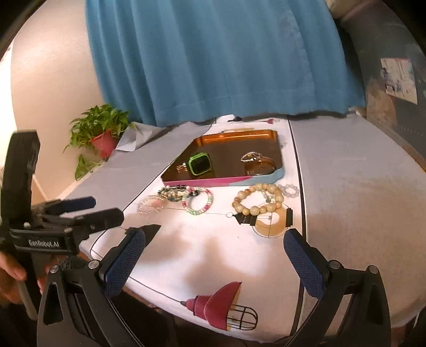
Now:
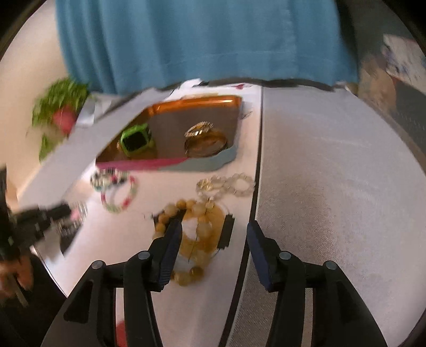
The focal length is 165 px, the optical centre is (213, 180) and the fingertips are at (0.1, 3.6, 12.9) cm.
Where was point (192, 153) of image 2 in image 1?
[252, 173]
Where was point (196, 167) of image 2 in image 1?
[258, 182]
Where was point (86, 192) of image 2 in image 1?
[160, 201]
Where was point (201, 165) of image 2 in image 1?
[261, 180]
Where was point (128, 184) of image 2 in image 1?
[205, 195]
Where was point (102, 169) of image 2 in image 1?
[172, 186]
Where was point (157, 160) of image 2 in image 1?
[223, 178]
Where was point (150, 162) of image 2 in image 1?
[217, 180]
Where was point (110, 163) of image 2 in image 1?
[178, 181]
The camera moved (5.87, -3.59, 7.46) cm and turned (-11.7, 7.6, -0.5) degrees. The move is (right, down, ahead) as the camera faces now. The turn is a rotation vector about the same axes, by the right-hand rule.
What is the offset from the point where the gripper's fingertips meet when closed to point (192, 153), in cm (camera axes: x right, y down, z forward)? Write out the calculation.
In image 1: (252, 173)
Lens distortion: small
Corrected for the turn = (252, 173) rotated by (11.7, -7.6, 0.5) degrees = (230, 139)
Parallax in x = 230 − 192 = 38 px
Pixels from centre = 230 − 213 = 17 px
Depth = (focal length × move right − pixels from centre × move ahead) / parallax = (165 × 5.87 − 17 × 7.46) / 38 = (968.55 − 126.82) / 38 = 841.73 / 38 = 22.2 cm
Right of the camera = (x − centre x) × depth / focal length = (192 − 213) × 22.2 / 165 = -2.8 cm
Down from the camera = (y − centre y) × depth / focal length = (153 − 180) × 22.2 / 165 = -3.6 cm
From the fingertips = (right, down, depth) − fingertips = (-2.8, -3.6, 22.2) − (0.1, 3.6, 12.9) = (-2.9, -7.2, 9.3) cm
Between the fingers? no
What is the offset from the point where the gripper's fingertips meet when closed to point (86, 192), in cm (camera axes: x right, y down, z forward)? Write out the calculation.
In image 1: (160, 201)
Lens distortion: too large to triangulate
Depth ≈ 20.2 cm
Right of the camera ≈ -19.9 cm
Down from the camera ≈ 1.8 cm
From the fingertips = (right, down, depth) − fingertips = (-19.9, 1.8, 20.2) − (0.1, 3.6, 12.9) = (-20.0, -1.8, 7.3) cm
Between the fingers? no
